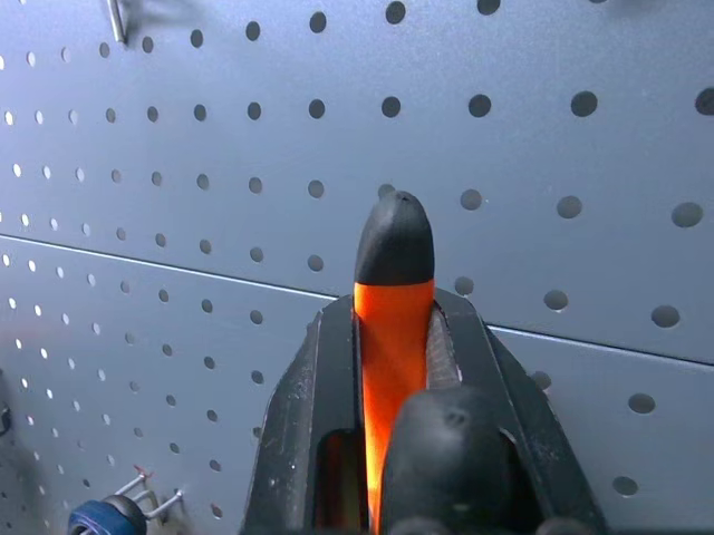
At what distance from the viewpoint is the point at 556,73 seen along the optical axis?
0.112 metres

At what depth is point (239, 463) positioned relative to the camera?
192mm

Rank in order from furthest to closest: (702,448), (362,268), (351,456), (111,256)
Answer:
(111,256) > (702,448) > (362,268) > (351,456)

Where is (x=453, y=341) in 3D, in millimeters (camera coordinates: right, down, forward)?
(18, 13, 76)

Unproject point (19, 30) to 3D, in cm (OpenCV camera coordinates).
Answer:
(-15.6, -11.2, 20.5)

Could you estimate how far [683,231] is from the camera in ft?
0.347

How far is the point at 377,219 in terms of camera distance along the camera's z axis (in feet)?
0.269

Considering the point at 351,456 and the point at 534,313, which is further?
the point at 534,313

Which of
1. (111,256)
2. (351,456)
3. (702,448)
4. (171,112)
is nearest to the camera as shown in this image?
(351,456)

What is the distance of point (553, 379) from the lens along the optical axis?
12.6cm

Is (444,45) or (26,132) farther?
(26,132)

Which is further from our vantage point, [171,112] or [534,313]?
[171,112]

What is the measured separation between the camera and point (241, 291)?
0.561 feet

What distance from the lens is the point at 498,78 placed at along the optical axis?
118 millimetres

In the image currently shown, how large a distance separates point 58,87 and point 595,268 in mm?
232

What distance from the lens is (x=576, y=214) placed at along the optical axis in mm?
116

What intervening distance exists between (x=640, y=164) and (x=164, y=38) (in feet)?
0.547

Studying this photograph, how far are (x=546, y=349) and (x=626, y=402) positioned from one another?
24 mm

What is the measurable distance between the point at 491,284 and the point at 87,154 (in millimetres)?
186

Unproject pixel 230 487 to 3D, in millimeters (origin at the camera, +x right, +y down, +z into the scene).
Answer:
(-54, 98, 194)

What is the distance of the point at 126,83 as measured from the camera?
180 mm

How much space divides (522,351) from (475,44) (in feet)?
0.289

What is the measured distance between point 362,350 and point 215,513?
169 mm
